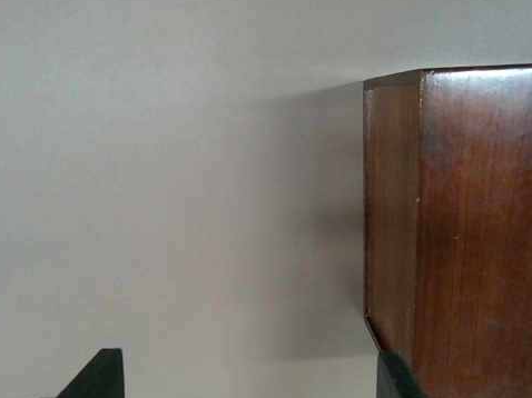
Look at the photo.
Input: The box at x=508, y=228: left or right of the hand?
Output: Should be right.
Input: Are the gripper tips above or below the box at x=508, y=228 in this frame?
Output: The gripper tips appear below the box at x=508, y=228 in the frame.
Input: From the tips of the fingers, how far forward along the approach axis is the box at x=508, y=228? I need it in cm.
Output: About 24 centimetres along the axis.
